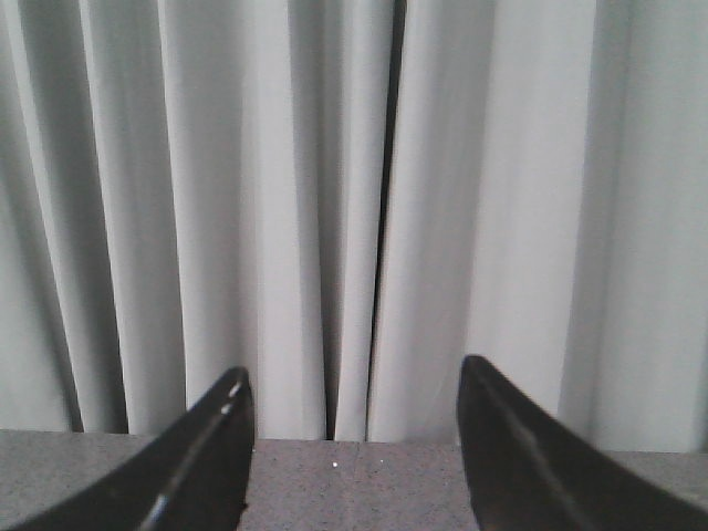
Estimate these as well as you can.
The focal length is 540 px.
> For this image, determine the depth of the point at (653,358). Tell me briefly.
26.6 inches from the camera.
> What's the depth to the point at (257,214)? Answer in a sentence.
It's 26.5 inches away.
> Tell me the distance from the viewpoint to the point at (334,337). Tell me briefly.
Around 27.5 inches.
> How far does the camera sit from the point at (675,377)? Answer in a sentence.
The point at (675,377) sits about 26.4 inches away.
